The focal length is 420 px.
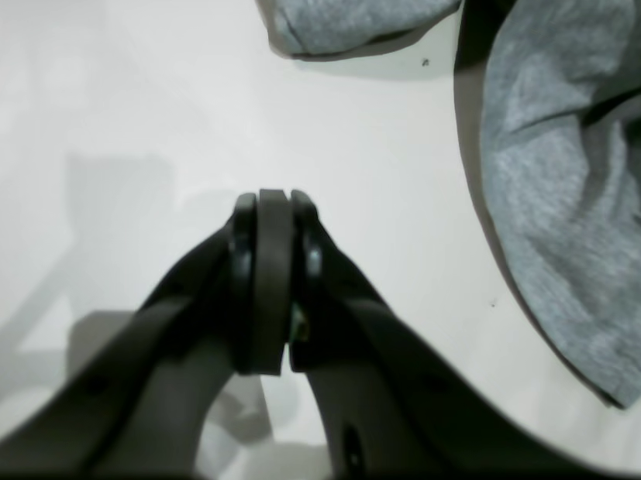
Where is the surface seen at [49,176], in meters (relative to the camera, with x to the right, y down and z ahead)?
(-0.095, -0.022, 0.138)

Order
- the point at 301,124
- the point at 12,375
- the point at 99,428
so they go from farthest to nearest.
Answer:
the point at 301,124 > the point at 12,375 > the point at 99,428

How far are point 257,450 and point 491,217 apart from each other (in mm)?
145

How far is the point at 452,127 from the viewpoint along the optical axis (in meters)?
0.202

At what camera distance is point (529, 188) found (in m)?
0.219

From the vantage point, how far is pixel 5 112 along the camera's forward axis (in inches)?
5.39

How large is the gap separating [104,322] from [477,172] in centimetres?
16.9

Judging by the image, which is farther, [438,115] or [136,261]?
[438,115]

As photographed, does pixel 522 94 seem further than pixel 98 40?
Yes

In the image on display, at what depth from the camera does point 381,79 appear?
19.4cm

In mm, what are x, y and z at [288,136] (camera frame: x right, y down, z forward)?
(-13, -42, 171)

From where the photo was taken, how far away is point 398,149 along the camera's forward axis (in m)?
0.192

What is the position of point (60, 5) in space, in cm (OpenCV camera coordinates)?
(-9.8, -8.8, 14.9)

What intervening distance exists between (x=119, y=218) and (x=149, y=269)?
0.021m

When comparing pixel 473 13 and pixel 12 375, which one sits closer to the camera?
pixel 12 375

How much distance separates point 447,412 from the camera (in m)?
0.059

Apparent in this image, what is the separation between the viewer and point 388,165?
18.9 cm

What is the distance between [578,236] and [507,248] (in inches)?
1.59

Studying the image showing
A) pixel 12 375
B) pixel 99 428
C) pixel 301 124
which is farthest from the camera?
pixel 301 124

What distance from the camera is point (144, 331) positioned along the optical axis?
0.070m

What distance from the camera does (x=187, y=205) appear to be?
0.151 meters

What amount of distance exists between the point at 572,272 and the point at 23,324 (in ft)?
0.779

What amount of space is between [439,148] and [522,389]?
115 millimetres
